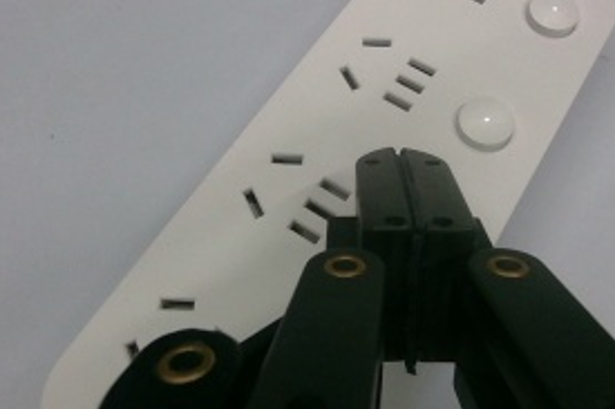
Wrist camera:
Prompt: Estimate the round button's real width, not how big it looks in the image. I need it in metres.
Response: Around 0.015 m across.

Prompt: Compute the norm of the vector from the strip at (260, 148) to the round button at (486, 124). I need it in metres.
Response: It comes to 0.060 m.

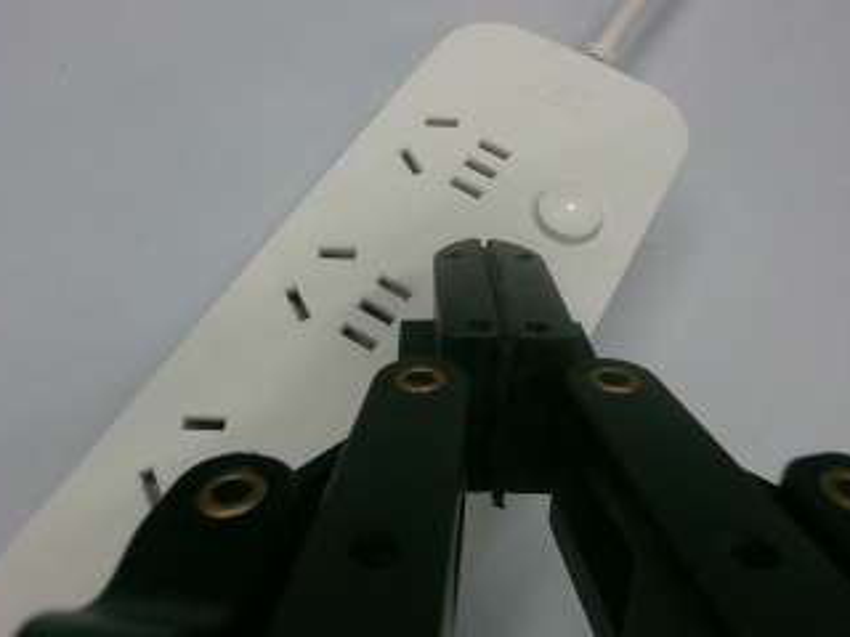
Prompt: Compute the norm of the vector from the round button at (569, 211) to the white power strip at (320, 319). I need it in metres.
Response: It comes to 0.060 m.

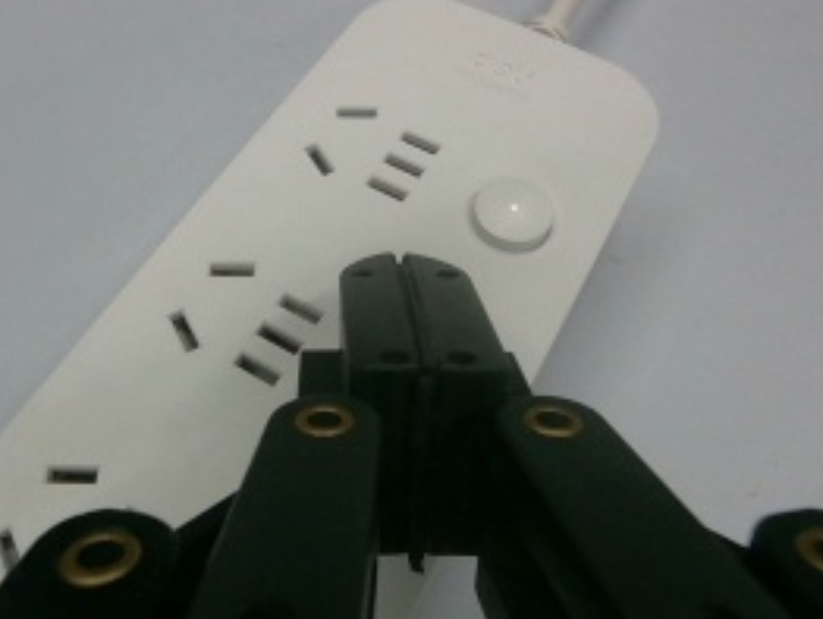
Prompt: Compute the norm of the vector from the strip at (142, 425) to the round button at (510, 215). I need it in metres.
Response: It comes to 0.076 m.

